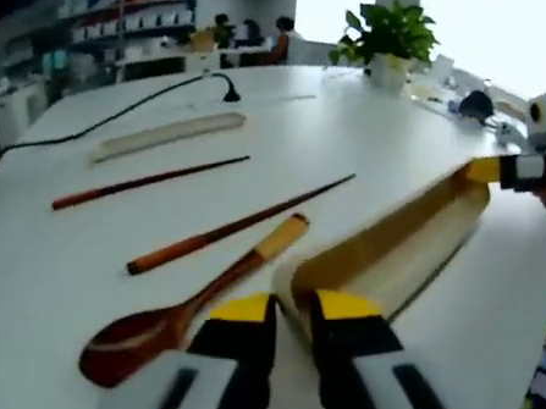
For this image, determine the depth of the spot at [430, 202]. (Unit: centimetres) Just the number.
16.8
Is the spot at [137, 5] in excess of 590 centimetres from the lens? (Y/N)
N.
I'd like to know which is nearer the camera: the spot at [262, 252] or the spot at [340, 128].
spot at [262, 252]
What's the distance from my viewpoint to the spot at [153, 34]? (Unit: centimetres) Just the number.
352.0
distance from camera to the spot at [205, 235]? (Unit: centimetres) Just the number.
17.7
Give me the depth of the spot at [423, 214]. (Unit: centimetres) Just the number.
16.6
